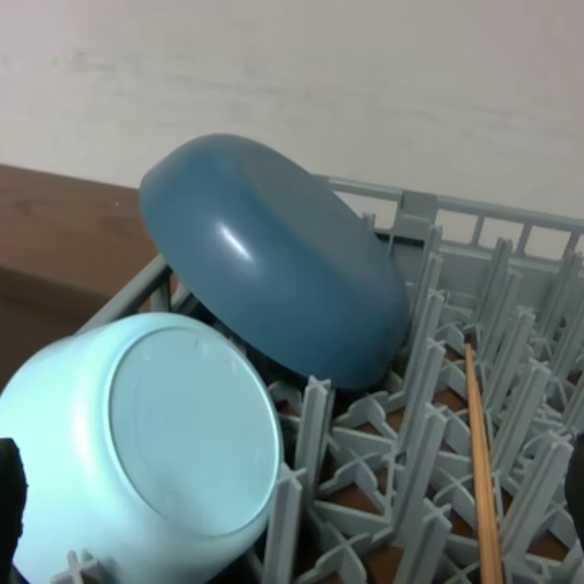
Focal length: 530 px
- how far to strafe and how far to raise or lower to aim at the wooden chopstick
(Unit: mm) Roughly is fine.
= 91 to the right, 149 down
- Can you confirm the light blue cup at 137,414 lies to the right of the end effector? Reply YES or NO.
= NO
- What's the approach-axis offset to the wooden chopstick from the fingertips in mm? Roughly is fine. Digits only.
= 103
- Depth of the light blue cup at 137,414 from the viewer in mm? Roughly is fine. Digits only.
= 182
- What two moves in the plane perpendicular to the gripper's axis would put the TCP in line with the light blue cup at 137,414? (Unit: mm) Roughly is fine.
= 57 to the left, 44 down
